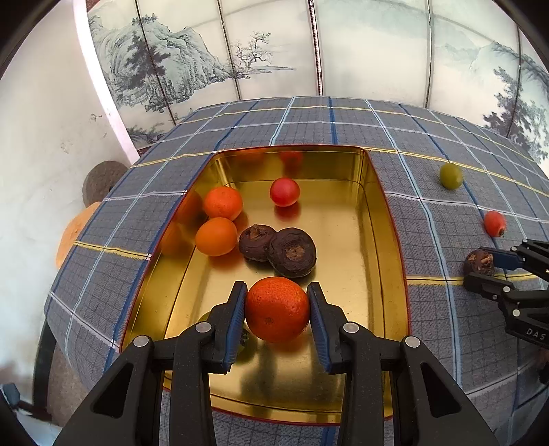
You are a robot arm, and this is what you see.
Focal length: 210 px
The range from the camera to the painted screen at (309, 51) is 62.6 centimetres.
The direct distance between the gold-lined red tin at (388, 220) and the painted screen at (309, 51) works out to 88.3 centimetres.
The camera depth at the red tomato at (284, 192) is 20.8 centimetres.
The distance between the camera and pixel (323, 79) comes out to 69.9 centimetres.
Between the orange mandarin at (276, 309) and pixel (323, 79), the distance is 93.1 centimetres.
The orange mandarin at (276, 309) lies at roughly 9.7 centimetres from the camera.
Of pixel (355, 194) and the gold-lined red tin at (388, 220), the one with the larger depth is pixel (355, 194).
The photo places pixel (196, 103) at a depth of 104.3 centimetres.
